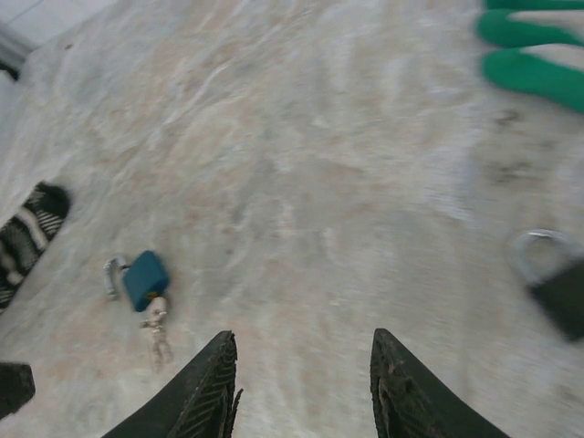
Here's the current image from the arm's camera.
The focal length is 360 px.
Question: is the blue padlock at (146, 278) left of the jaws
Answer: yep

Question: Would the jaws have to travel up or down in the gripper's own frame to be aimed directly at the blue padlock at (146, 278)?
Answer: Move down.

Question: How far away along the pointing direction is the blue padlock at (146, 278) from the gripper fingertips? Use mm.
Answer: Roughly 159mm.

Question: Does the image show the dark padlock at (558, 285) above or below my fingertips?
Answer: In the image, the dark padlock at (558, 285) is above the fingertips.

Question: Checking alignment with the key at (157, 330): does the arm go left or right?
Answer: That's left.

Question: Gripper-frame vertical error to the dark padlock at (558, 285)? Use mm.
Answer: The gripper should go 22mm down.

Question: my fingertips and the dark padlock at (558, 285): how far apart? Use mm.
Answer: It measures 130mm.

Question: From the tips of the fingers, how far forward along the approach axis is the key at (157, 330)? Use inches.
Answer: It's 5in.

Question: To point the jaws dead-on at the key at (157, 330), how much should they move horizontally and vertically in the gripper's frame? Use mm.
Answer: Go 110mm left and 124mm down.

